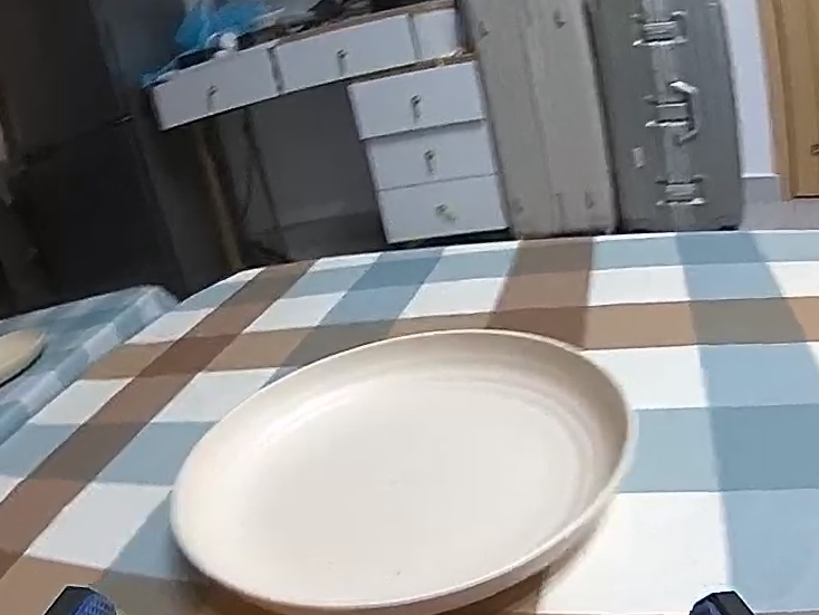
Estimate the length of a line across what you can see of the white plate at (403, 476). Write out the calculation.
Physical span: about 19.7 cm
Edge pixels: (179, 546), (628, 411)
Span in pixels = sqrt((628 - 179)^2 + (546 - 411)^2) = 469 px
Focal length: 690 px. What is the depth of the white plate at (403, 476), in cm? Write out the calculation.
Distance = focal length * physical span / span in pixels = 690 * 19.7 / 469 = 29.0 cm
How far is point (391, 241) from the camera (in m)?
2.233
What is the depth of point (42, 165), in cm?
225.4
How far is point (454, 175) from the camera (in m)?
2.097
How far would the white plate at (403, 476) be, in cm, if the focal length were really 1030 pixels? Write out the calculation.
Distance = focal length * physical span / span in pixels = 1030 * 19.7 / 469 = 43.3 cm
